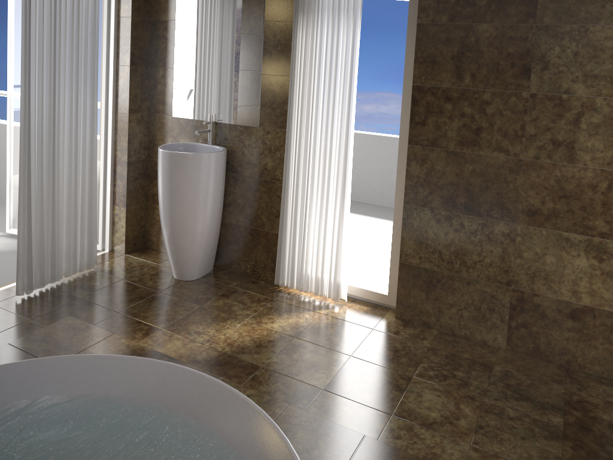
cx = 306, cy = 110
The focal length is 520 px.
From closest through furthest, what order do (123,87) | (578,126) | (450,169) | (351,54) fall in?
(578,126)
(450,169)
(351,54)
(123,87)

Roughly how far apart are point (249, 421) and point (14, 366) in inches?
40.2

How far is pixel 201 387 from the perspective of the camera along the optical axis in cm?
211

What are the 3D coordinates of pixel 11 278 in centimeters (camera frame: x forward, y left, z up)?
(346, 197, -112)

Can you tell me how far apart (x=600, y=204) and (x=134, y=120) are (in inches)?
122

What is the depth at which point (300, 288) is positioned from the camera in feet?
11.1

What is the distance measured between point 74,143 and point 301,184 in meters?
1.51

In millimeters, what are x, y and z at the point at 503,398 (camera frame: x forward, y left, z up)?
(2427, -923, -1349)

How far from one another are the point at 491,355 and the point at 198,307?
5.57 ft

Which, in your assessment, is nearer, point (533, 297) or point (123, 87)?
point (533, 297)

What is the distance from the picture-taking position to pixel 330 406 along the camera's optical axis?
90.6 inches

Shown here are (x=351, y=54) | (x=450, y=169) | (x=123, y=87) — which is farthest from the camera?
(x=123, y=87)

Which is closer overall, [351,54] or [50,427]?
[50,427]

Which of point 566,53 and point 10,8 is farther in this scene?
point 10,8

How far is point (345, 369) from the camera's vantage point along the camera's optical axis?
2.59m

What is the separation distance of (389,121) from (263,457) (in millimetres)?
16575

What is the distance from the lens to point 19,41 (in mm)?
4111

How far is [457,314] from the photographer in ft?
9.76

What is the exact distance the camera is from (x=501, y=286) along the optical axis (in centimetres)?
285

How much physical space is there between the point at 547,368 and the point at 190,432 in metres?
1.86

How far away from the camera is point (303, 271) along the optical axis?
11.1 ft

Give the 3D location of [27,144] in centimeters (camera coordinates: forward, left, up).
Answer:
(309, 166, -20)

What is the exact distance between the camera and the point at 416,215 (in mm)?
3060
